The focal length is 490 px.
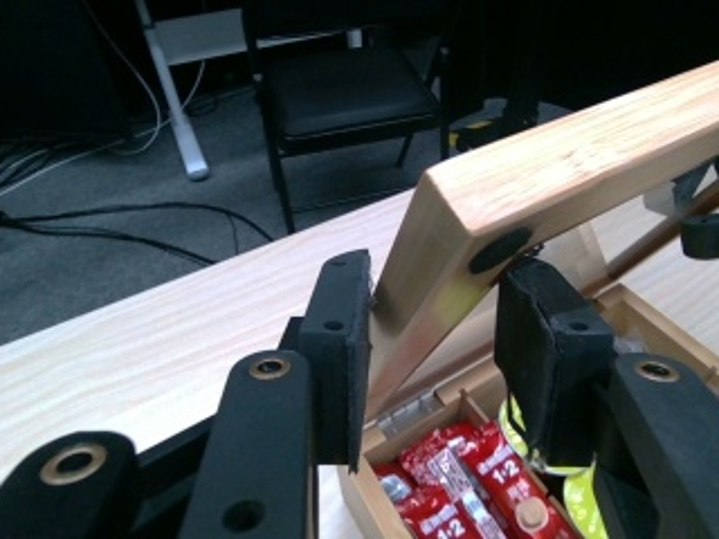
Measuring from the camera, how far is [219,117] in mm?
2046

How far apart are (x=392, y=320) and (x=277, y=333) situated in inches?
12.34

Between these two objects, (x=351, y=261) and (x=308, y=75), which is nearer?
(x=351, y=261)

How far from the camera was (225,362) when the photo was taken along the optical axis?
15.64 inches

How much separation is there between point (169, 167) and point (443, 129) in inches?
42.04

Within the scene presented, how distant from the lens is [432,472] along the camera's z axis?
0.253 meters

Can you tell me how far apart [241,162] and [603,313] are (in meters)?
1.638

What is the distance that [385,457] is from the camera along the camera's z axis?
0.875 ft

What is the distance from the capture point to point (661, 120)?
0.281 ft

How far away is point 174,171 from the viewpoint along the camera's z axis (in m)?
1.771

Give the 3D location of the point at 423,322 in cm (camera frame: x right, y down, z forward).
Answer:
(1.4, 1.1, 10.5)

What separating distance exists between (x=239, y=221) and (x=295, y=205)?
182mm

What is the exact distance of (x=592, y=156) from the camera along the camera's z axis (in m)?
0.080

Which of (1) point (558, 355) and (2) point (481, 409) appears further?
(2) point (481, 409)

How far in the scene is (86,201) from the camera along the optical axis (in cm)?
167.1

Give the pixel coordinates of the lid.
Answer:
(614, 144)

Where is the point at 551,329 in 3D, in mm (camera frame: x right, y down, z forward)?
(31, 10, 76)
